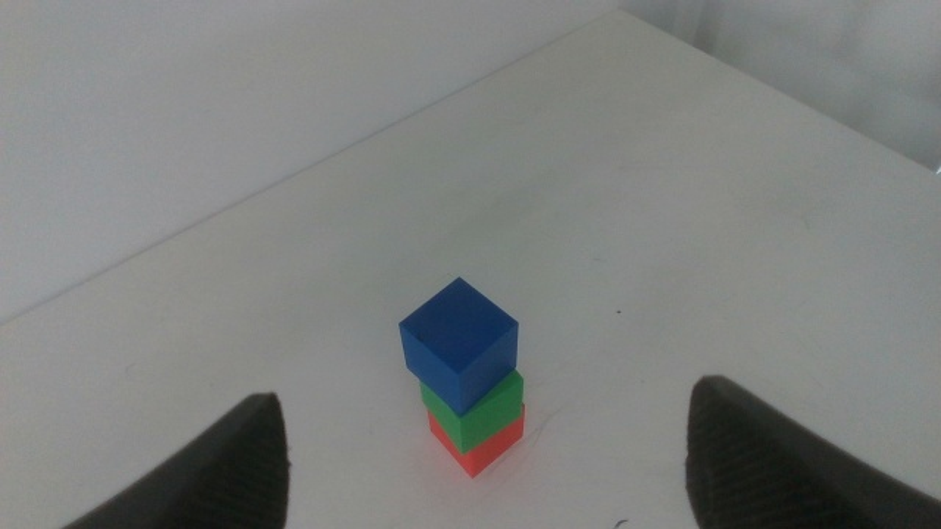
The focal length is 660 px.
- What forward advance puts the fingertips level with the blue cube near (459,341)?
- About 0.234 m.
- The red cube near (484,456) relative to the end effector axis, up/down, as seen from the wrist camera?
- 0.226 m down.
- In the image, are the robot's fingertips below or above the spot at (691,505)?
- Above.
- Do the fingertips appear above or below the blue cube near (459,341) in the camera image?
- Below.
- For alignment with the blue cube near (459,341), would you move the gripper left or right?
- Left.
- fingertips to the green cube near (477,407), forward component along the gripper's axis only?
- About 0.245 m.
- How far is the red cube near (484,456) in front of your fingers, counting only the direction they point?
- About 0.283 m.
